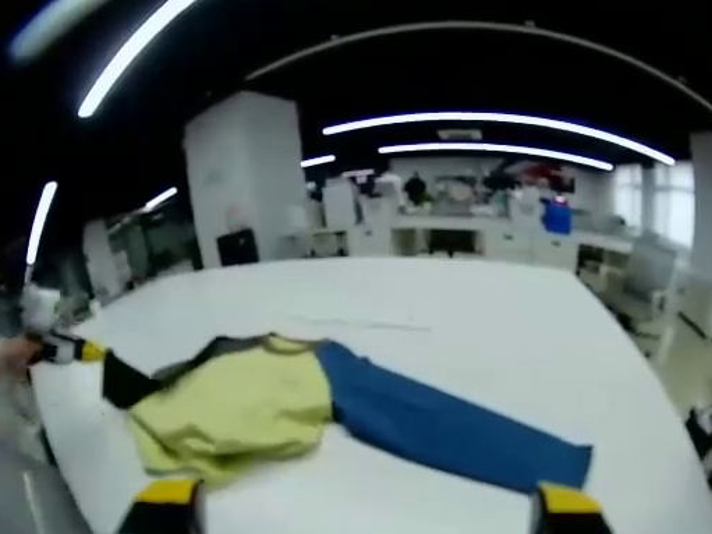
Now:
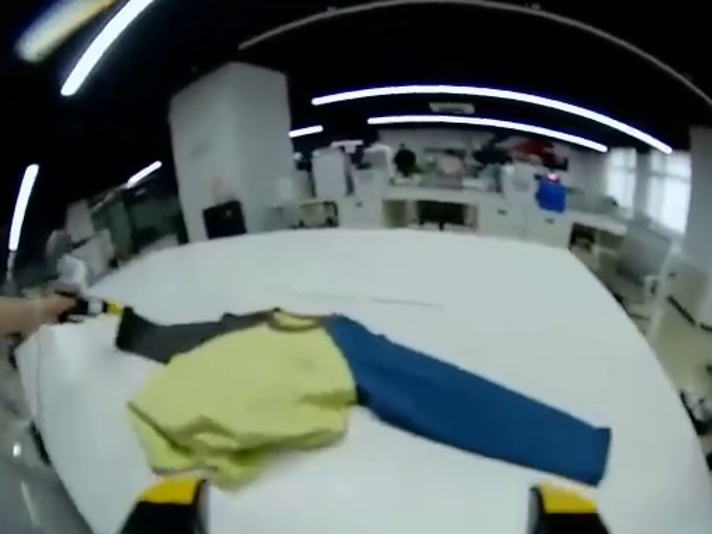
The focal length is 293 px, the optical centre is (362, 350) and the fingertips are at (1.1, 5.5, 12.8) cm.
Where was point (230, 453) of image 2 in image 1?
[210, 457]
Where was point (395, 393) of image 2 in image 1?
[369, 412]
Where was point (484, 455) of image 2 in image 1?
[456, 473]
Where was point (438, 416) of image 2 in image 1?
[414, 435]
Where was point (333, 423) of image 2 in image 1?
[306, 436]
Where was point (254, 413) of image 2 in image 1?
[235, 423]
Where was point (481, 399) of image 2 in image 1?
[459, 419]
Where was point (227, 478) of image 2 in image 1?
[208, 480]
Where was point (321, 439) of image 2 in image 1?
[294, 450]
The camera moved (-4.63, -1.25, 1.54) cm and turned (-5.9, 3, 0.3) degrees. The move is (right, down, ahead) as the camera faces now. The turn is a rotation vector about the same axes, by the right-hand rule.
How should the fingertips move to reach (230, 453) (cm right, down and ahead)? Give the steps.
Same point in image 1: (210, 457)
Lens distortion: too large to triangulate
Depth by eye ≈ 26.2 cm
Right of the camera ≈ -13.4 cm
Down from the camera ≈ 10.4 cm
From the fingertips = (right, down, depth) - fingertips = (-13.4, 10.4, 26.2) - (1.1, 5.5, 12.8) = (-14.5, 4.9, 13.4) cm
Would closing now pinch that exact spot? no
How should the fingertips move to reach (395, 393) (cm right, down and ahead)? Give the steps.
Same point in image 1: (369, 412)
Lens distortion: small
Without the rotation = (369, 412) rotated by (5.9, -3, -0.3) degrees = (354, 381)
Shift in x = 354 - 395 = -41 px
Pixels from centre = 354 - 362 = -8 px
Depth = (focal length × move right - pixels from centre × move ahead) / shift = (293 × (-4.63) - (-8) × 1.54) / (-41) = (-1356.59 - (-12.32)) / (-41) = -1344.27 / (-41) = 32.8 cm
Right of the camera ≈ 3.7 cm
Down from the camera ≈ 5.0 cm
From the fingertips = (right, down, depth) - fingertips = (3.7, 5.0, 32.8) - (1.1, 5.5, 12.8) = (2.6, -0.5, 20.0) cm
Would closing now pinch that exact spot? no
